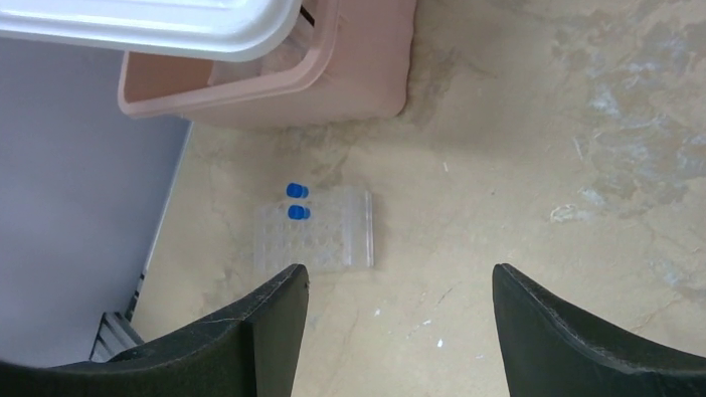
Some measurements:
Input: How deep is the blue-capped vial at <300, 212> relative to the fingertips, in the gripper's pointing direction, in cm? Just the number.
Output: 16.1
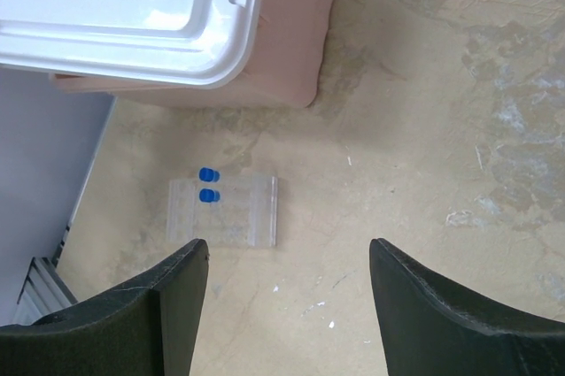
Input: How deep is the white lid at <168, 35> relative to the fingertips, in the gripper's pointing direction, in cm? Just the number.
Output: 18.4
